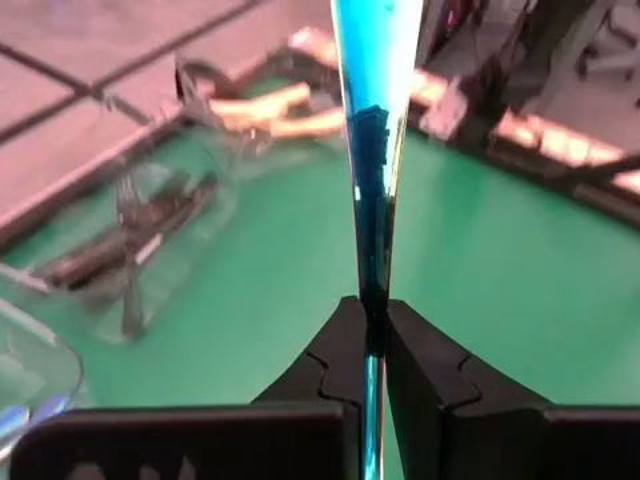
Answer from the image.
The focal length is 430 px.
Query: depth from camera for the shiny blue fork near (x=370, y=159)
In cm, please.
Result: 9.3
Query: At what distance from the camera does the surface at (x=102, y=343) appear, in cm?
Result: 41.1
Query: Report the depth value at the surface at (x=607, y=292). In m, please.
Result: 0.515
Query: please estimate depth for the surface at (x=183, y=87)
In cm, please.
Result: 63.9
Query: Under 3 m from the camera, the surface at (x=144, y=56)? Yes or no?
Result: Yes.
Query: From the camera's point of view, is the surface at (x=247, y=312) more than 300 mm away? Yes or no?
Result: Yes.
